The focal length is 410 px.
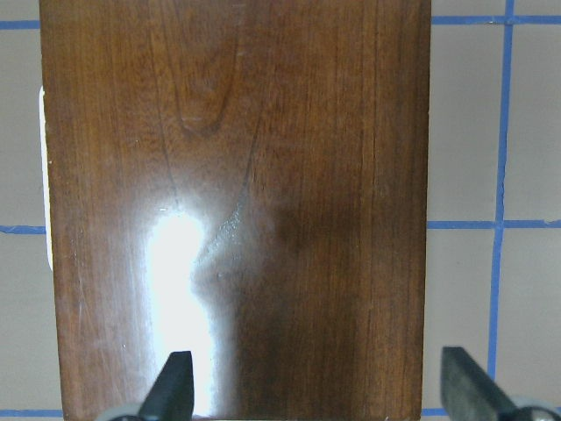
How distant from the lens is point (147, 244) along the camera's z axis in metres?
0.281

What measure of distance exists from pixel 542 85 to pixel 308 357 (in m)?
0.428

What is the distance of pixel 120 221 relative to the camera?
279 mm

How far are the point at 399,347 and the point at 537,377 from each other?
1.141 ft

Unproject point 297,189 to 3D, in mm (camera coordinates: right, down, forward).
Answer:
(10, -15, 278)

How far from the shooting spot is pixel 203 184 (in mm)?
277

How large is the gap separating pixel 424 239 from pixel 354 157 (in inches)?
2.96

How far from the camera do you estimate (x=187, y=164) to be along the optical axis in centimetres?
27.6

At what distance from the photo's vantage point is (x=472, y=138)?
484 millimetres

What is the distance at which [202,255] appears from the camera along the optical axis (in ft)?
0.924

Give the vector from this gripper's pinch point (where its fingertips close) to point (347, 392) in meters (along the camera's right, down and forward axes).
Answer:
(0.034, 0.072, 0.131)

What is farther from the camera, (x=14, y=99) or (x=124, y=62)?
(x=14, y=99)

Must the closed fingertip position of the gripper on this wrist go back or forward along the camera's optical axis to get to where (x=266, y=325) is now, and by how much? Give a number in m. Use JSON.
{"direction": "forward", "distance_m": 0.126}

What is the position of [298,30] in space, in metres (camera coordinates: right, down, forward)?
(0.010, -0.120, 0.268)

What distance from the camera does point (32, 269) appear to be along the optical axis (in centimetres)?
49.9

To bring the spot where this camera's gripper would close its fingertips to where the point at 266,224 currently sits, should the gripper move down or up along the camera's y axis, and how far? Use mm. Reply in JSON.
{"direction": "up", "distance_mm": 49}

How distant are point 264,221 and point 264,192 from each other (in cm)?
2.0

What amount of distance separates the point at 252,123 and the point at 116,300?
6.10 inches

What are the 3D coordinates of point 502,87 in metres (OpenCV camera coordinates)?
(0.259, -0.147, 0.479)

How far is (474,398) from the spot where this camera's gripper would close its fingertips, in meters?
0.060

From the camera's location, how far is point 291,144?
0.275 m

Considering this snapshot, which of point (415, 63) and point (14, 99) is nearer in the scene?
point (415, 63)

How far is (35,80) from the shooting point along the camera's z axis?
0.479m

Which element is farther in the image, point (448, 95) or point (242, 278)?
point (448, 95)

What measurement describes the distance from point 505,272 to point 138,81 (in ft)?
1.520
